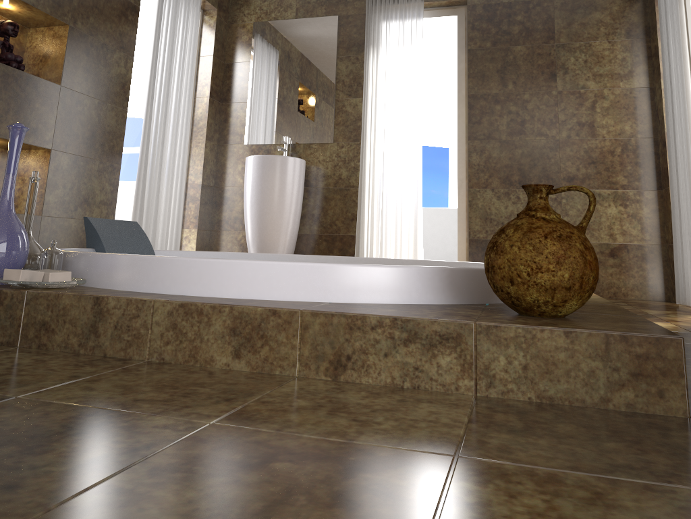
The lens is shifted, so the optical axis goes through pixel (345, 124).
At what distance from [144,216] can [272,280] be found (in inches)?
109

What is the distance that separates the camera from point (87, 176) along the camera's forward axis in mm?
3413

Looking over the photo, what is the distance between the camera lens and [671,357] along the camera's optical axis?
0.95m

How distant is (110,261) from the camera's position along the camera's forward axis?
1466mm

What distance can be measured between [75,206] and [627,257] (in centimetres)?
347

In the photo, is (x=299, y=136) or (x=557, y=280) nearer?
(x=557, y=280)

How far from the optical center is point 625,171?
3.98m

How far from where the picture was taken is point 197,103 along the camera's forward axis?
4813 millimetres

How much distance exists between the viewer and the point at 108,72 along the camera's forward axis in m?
3.61

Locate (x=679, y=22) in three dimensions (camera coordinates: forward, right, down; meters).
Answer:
(3.26, 1.86, -0.57)

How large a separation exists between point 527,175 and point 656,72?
110cm

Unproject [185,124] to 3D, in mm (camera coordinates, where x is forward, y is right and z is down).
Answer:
(4358, -1198, -9)

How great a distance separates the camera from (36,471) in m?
0.61

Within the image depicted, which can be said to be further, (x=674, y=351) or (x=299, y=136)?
(x=299, y=136)

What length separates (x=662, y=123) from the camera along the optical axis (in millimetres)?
3828

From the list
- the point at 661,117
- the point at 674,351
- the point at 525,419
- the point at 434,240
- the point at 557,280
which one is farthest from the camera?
the point at 434,240

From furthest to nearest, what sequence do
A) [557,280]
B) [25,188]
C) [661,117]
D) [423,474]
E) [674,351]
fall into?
[661,117] → [25,188] → [557,280] → [674,351] → [423,474]

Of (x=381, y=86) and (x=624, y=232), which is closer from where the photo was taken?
(x=624, y=232)

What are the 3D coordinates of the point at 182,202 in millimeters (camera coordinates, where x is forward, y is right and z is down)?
(4262, -1191, 564)

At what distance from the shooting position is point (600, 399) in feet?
3.18

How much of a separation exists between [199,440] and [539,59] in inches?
158

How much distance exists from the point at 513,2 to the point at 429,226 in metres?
3.19

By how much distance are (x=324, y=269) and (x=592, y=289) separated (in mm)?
565
